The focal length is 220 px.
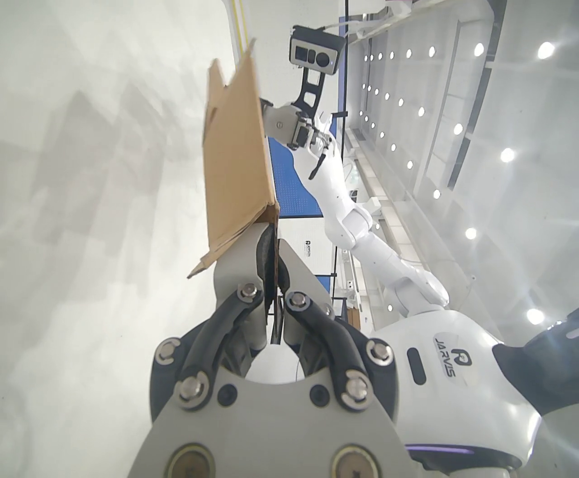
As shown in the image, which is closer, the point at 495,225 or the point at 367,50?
the point at 495,225

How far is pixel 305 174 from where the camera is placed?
44.3cm

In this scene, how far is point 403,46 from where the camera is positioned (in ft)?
16.31

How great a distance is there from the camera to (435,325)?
43.7 cm

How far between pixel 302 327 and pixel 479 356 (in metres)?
0.50

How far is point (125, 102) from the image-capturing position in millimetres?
216

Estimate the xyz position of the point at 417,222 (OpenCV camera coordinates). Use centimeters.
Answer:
(339.1, -48.0, 512.5)

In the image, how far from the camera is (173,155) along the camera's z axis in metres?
0.30

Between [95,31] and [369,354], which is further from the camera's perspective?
[95,31]

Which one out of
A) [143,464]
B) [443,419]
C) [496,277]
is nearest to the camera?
[143,464]

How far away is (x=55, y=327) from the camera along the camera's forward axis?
0.504ft

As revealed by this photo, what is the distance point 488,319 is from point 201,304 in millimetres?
4871

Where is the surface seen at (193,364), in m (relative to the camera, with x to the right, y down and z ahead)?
(-0.024, 0.036, 0.062)

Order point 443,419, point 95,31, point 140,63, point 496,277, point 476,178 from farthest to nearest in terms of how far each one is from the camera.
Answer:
point 476,178 > point 496,277 > point 443,419 > point 140,63 > point 95,31

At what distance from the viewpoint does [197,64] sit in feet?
1.17

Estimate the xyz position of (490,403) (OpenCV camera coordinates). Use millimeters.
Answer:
(353, 265, 318)

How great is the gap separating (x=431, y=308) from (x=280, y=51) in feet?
9.98

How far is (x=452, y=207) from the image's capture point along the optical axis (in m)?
4.16

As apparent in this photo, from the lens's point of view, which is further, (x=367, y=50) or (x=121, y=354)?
(x=367, y=50)

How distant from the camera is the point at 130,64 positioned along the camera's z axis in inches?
8.61

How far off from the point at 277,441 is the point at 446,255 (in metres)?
5.50

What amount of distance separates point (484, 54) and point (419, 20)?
2261 mm

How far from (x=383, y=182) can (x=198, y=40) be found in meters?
6.86
